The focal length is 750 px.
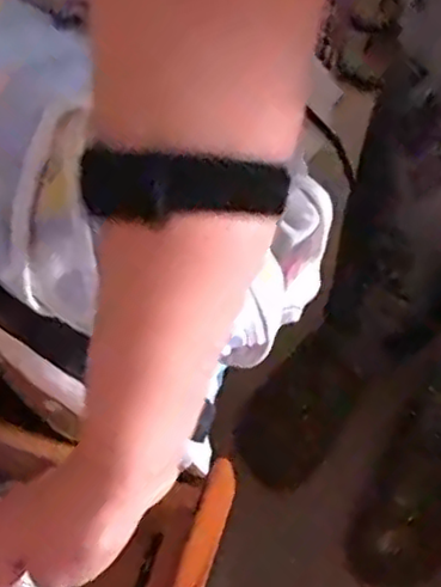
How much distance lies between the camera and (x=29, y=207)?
0.388 m

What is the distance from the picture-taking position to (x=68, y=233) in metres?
0.391

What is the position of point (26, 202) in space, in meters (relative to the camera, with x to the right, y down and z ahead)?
(-0.097, -0.044, 0.388)

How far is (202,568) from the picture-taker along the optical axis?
0.427 m

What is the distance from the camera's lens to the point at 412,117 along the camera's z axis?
0.577 m

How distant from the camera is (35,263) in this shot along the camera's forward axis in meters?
0.390

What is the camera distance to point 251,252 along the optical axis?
1.001 feet

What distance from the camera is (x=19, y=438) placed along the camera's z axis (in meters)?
0.486

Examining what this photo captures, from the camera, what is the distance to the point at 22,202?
1.270 ft

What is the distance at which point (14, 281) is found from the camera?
392 millimetres
